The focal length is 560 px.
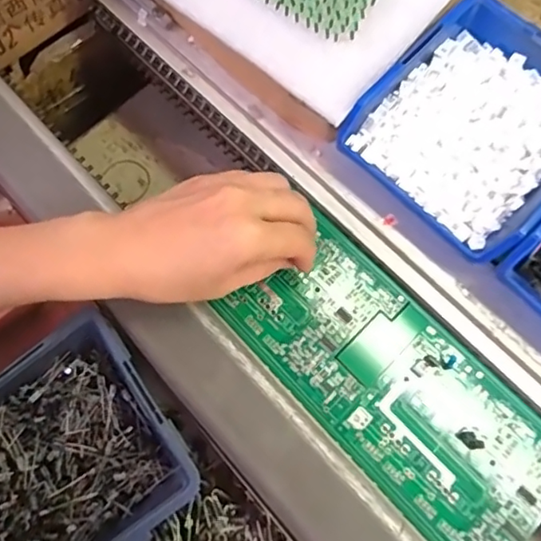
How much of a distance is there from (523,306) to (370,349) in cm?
9.3

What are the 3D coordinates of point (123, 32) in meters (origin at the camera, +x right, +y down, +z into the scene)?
(-0.114, -0.185, 0.403)

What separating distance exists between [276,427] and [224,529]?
7.5 centimetres

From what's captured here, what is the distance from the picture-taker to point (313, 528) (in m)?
0.320

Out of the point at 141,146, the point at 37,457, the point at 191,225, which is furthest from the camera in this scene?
the point at 141,146

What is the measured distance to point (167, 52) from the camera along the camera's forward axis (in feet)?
1.276

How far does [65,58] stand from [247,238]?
29.4 cm

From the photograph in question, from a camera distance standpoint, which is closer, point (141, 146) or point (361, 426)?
point (361, 426)

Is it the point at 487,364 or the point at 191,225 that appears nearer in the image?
the point at 191,225

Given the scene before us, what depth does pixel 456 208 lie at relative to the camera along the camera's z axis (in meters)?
0.352

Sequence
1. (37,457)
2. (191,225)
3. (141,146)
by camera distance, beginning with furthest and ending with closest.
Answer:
1. (141,146)
2. (37,457)
3. (191,225)

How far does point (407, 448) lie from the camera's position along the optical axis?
346mm

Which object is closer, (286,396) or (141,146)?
(286,396)

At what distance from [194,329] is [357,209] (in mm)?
129

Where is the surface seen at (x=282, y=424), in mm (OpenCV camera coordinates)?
(5, 84, 329)

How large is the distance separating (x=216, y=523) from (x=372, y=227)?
7.92 inches

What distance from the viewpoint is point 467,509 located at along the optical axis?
0.341m

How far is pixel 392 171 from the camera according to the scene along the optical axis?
0.349 meters

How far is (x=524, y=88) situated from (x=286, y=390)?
0.238 m

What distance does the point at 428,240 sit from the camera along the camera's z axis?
1.200 feet

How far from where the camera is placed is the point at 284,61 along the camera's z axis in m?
0.341

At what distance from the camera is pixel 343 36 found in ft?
1.120

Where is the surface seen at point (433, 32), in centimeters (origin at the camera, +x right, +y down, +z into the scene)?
(10.0, -14.8, 34.2)
